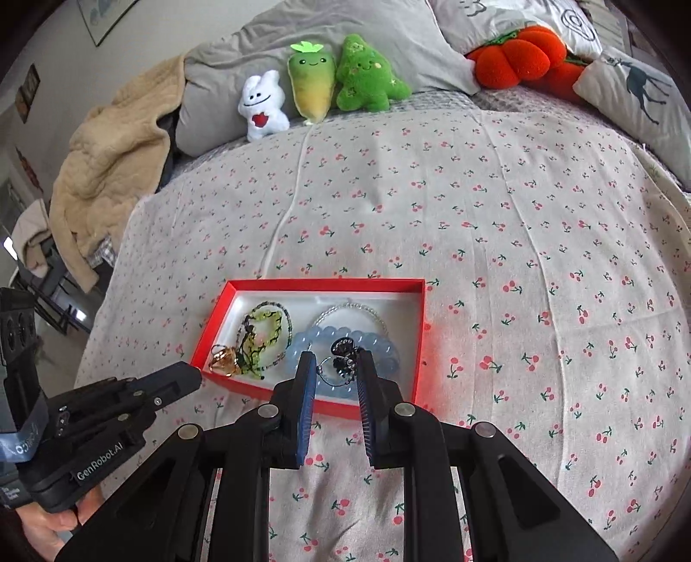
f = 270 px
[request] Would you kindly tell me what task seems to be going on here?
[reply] Handling jewellery with a gripper.
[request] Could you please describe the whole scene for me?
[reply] A black gripper is held over an open red-rimmed box containing several bracelets, which rests on a bed with a white cover printed with small red cherries. Plush toys and pillows are lined up at the far end, and a tan fleecy item is draped on the left. Another black device labelled GenRobot.AI and part of a person's hand are visible at the lower left.
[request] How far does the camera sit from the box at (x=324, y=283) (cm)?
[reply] I'd say 20.7 cm.
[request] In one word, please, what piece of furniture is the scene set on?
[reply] Bed
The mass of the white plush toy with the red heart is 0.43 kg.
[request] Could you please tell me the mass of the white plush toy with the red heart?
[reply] The white plush toy with the red heart has a mass of 0.43 kg.
